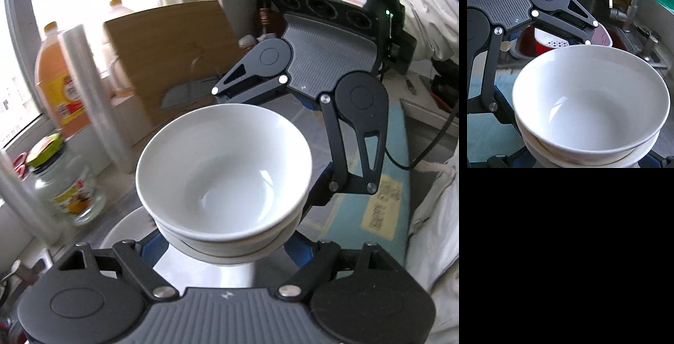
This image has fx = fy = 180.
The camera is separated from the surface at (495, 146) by 0.234 metres.
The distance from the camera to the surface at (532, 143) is 0.101 metres.
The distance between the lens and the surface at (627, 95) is 0.142 metres.
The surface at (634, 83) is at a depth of 0.139 metres.
